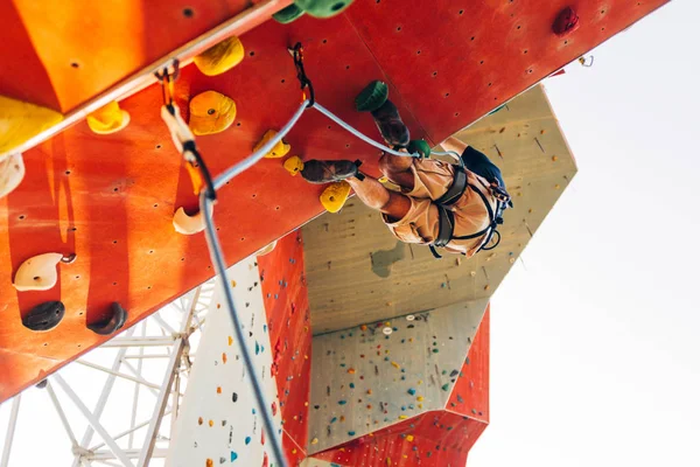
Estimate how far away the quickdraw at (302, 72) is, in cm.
162.8
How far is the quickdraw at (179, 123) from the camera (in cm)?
96.1
